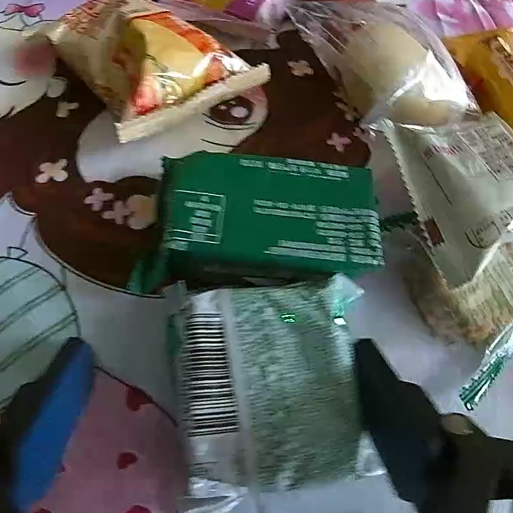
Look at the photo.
The z-distance from the camera to the orange-yellow pack at (506, 86) is 150 mm.
Taking its longest dimension, the green box at (238, 216) measures about 68 mm.
Measured from the camera, the farther of the green box at (238, 216) and the speckled green packet at (263, 362) is the green box.
The distance from the green box at (238, 216) to the speckled green packet at (263, 362) is 45 mm.
